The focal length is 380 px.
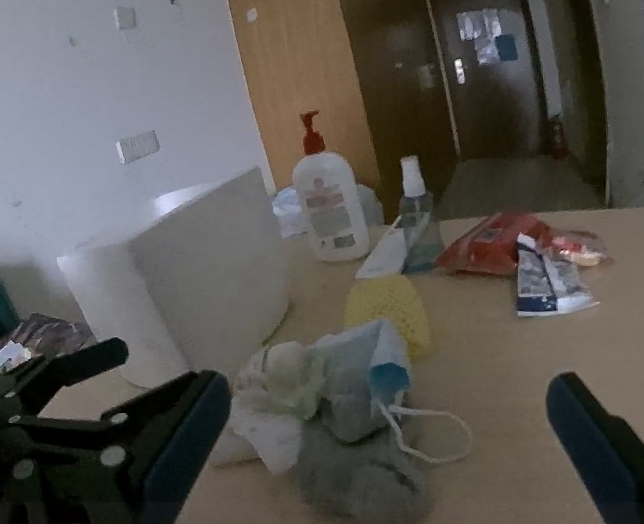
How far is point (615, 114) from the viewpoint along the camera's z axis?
1478mm

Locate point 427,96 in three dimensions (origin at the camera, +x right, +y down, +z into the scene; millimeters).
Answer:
(801, -1321, 2736)

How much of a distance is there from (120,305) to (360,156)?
1570mm

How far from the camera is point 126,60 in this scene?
116.3cm

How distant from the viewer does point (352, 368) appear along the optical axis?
0.226 meters

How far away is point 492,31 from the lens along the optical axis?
3.015m

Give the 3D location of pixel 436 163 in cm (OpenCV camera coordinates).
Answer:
(87.4, -77.0, 279.2)

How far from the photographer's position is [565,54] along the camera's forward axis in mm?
2367

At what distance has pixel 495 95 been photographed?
10.873 feet

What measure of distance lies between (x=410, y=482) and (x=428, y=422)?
0.057m

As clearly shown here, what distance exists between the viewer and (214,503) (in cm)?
21.6

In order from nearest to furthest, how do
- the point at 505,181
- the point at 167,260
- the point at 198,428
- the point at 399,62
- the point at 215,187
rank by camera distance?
1. the point at 198,428
2. the point at 167,260
3. the point at 215,187
4. the point at 399,62
5. the point at 505,181

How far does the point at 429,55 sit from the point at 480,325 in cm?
332.7

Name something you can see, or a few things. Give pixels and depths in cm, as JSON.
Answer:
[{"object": "grey cloth", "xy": [367, 482], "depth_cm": 18.8}]

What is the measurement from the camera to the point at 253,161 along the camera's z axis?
1853 millimetres

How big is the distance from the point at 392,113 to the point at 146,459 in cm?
209.3

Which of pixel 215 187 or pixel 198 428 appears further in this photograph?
pixel 215 187

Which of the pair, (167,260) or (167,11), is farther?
(167,11)
